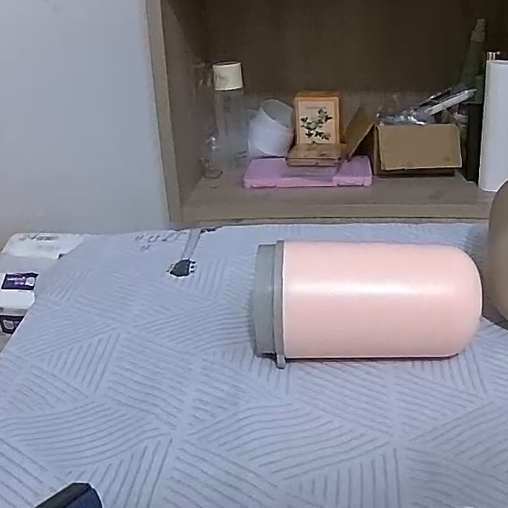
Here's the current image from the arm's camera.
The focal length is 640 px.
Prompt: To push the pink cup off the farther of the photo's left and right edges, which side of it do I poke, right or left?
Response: right

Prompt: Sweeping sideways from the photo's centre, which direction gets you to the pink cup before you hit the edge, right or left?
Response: right

